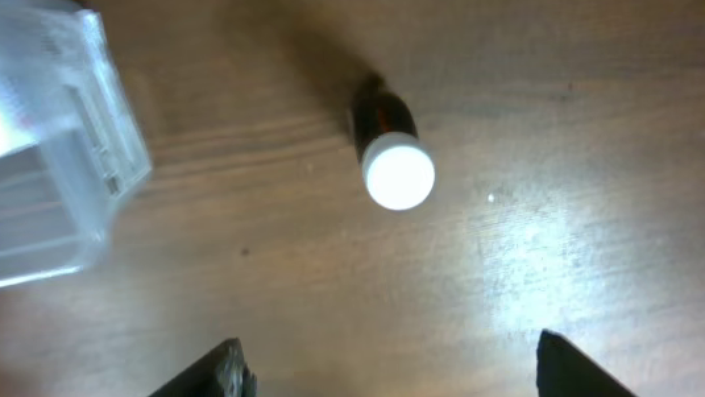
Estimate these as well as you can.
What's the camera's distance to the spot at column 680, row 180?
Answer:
30.9 cm.
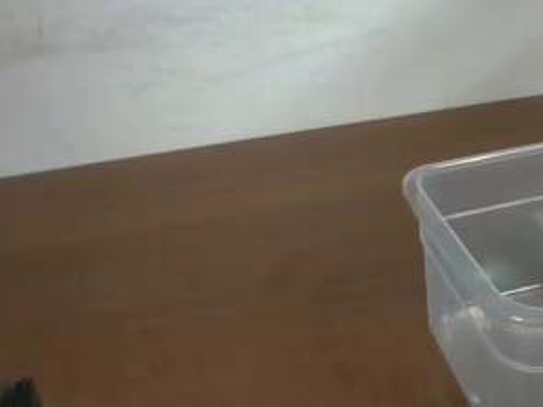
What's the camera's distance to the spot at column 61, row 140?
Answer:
63.3 cm.
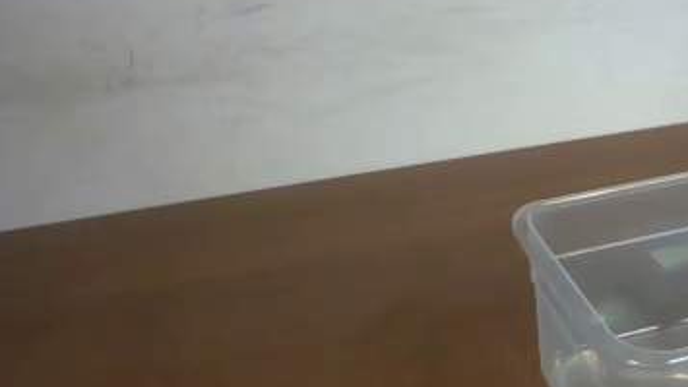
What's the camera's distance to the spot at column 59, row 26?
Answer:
59.1 cm.
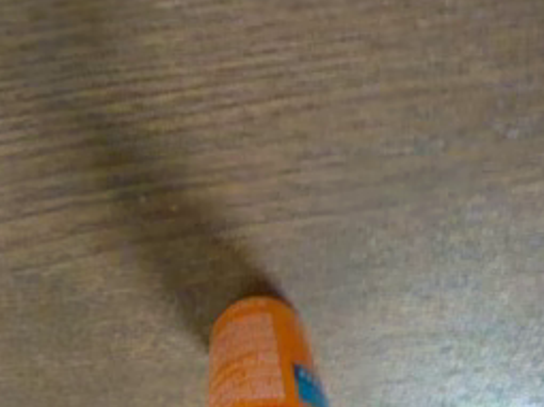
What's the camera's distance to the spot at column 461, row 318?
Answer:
19.9 cm.
